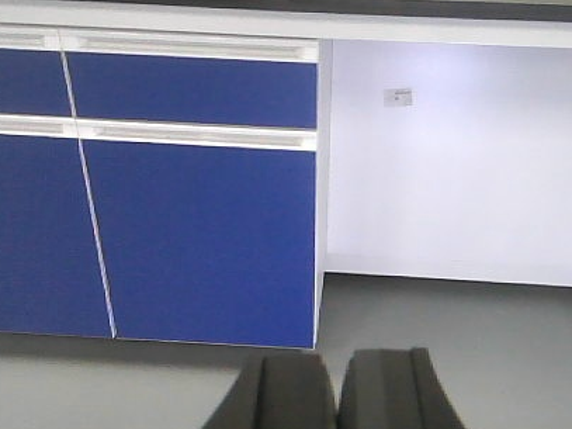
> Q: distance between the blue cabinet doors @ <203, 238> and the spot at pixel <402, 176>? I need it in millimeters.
495 millimeters.
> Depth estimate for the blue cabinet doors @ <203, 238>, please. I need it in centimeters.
122.5 centimeters.
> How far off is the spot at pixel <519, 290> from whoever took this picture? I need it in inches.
61.1 inches.
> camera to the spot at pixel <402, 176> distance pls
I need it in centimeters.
149.3 centimeters.
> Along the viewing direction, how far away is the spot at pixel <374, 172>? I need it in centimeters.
149.8 centimeters.
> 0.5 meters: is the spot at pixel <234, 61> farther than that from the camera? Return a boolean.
True
